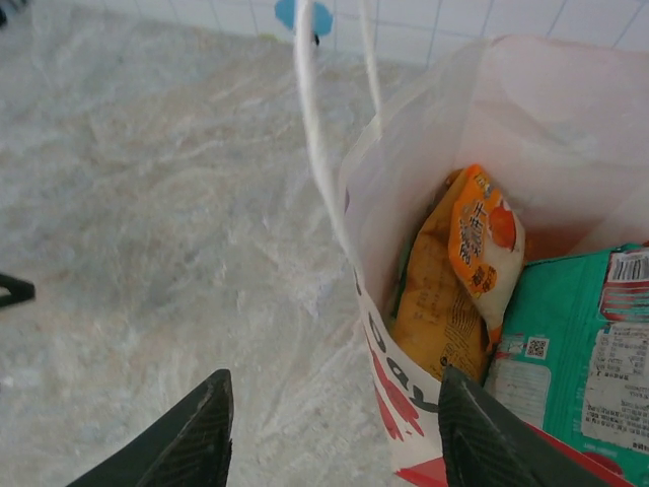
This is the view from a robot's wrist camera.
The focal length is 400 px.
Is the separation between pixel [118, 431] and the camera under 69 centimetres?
Yes
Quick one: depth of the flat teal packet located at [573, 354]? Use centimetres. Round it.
21 centimetres
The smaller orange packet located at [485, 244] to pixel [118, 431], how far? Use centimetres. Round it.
36 centimetres
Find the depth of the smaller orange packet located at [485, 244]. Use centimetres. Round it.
25 centimetres
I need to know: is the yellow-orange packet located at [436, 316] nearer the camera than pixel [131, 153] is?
Yes
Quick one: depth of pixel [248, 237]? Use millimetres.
445 millimetres
